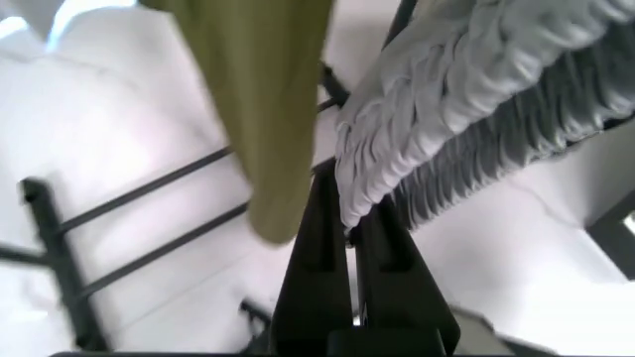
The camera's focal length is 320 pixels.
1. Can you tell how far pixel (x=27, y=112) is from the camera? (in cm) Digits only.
74.9
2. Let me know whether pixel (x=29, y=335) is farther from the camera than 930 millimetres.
No
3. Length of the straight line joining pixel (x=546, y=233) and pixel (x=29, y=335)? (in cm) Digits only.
113.0
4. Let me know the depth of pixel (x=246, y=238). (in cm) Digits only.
69.9
